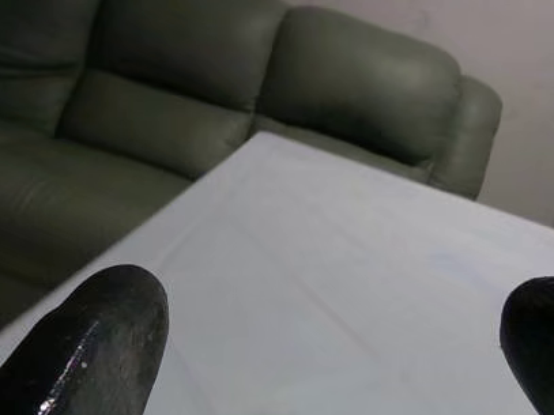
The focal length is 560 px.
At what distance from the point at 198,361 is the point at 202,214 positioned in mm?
196

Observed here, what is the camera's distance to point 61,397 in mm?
63

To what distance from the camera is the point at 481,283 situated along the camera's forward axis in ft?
1.572

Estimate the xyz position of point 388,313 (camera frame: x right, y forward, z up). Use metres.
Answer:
(0.074, 0.359, -0.069)

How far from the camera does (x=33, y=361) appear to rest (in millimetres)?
68

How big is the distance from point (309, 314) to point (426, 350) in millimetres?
74

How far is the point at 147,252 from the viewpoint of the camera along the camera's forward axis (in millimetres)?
340

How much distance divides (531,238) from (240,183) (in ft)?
1.359

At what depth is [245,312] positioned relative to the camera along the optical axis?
0.305 meters

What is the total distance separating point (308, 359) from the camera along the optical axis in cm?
27.8

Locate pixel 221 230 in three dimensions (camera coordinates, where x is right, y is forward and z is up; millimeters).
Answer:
(-40, 410, -17)

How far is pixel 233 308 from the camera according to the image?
30.6 cm

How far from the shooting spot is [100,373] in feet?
0.234

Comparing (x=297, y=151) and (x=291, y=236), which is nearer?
(x=291, y=236)

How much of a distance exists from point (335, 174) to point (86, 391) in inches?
25.88

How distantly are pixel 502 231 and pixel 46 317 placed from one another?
707 mm

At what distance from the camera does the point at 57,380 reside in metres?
0.065

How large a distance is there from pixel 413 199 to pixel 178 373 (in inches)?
21.41

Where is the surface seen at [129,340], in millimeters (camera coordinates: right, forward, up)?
(-22, 82, -20)
